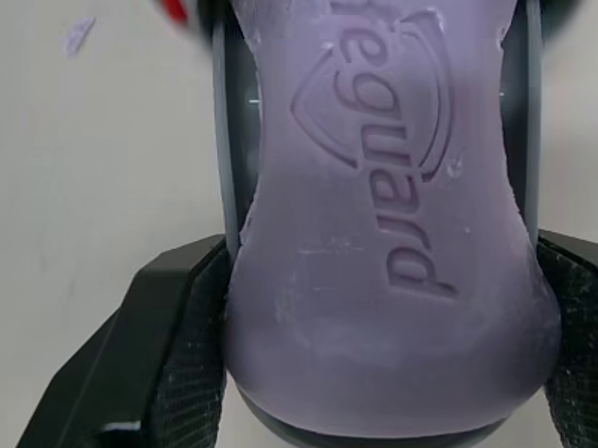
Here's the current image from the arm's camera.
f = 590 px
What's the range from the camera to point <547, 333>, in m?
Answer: approx. 0.08 metres
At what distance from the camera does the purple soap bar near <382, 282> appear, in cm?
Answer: approx. 7 centimetres
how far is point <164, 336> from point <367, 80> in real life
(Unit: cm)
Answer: approx. 4 centimetres
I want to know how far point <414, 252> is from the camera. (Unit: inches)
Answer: approx. 3 inches
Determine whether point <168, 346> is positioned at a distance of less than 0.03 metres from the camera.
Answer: no
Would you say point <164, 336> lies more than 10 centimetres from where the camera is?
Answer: no
